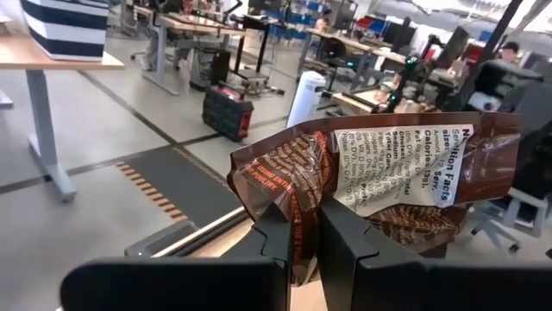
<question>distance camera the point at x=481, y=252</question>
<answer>2036 millimeters.</answer>
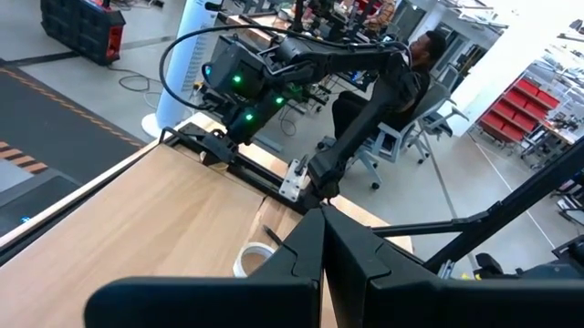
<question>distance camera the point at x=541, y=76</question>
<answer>4337 millimeters.</answer>
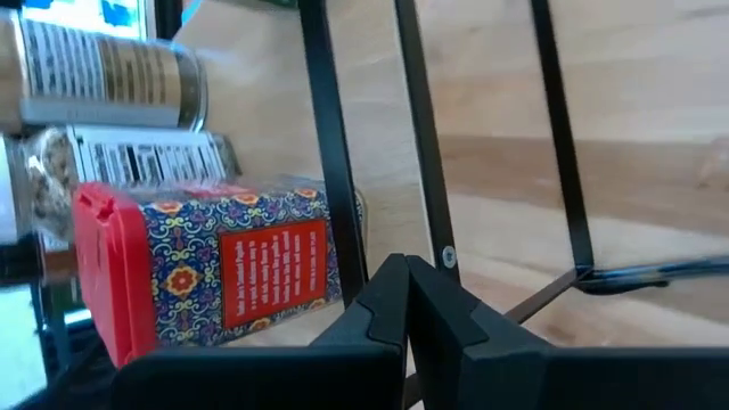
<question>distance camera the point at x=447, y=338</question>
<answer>65 millimeters.</answer>
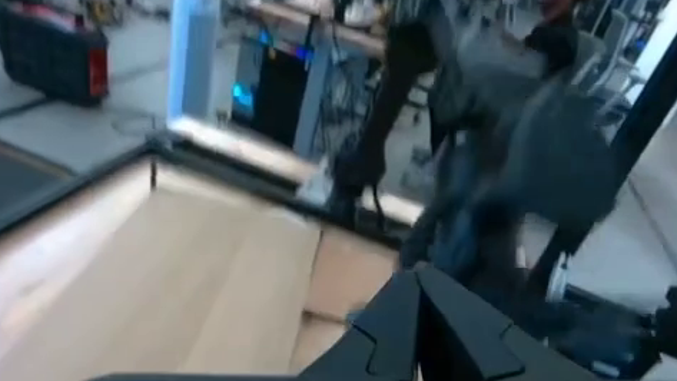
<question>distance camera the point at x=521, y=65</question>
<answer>304 millimeters.</answer>
